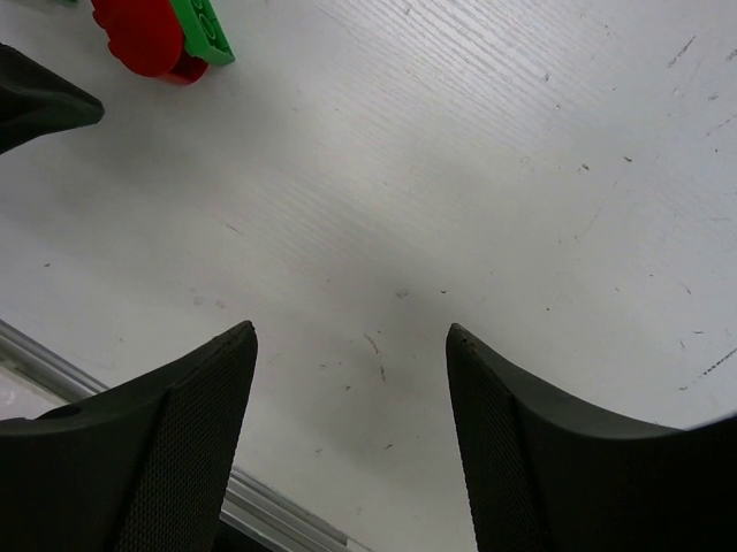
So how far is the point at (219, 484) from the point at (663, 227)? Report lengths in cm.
Somewhere around 25.8 cm.
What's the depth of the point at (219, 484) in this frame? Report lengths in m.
0.115 m, roughly.
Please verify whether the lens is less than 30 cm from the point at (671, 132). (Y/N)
Y
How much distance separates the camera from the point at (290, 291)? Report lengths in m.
0.288 m or so.
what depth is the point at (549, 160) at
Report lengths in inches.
Looks like 9.8 in.
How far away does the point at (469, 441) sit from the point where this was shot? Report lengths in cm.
It's 11.5 cm away.
